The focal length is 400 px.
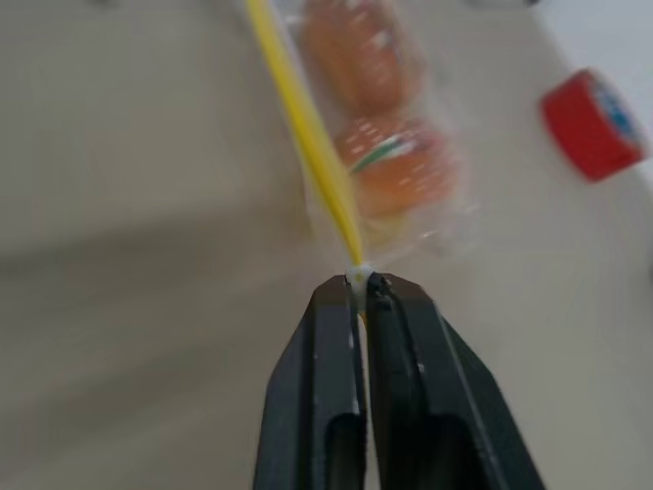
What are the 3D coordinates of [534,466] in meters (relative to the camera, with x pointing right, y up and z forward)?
(0.029, -0.030, 0.054)

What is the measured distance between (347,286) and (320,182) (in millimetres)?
29

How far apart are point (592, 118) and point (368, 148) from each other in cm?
33.4

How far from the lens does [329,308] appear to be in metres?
0.076

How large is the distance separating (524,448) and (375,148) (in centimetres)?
14.3

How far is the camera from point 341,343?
67mm

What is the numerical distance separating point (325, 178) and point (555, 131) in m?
0.414

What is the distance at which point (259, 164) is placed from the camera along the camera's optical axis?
178mm

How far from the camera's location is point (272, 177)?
0.592 feet

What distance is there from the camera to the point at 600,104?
402 mm

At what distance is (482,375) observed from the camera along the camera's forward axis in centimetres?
6.4

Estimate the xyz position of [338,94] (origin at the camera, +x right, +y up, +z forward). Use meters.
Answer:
(0.009, 0.085, 0.222)

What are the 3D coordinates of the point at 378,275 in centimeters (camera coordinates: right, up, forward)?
(1.3, -0.6, 9.3)

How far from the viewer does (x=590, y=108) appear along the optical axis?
391 mm

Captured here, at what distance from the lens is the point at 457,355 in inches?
2.57

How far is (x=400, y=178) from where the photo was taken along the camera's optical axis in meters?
0.178

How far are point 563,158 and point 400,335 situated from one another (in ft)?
1.494

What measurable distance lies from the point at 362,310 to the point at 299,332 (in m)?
0.022
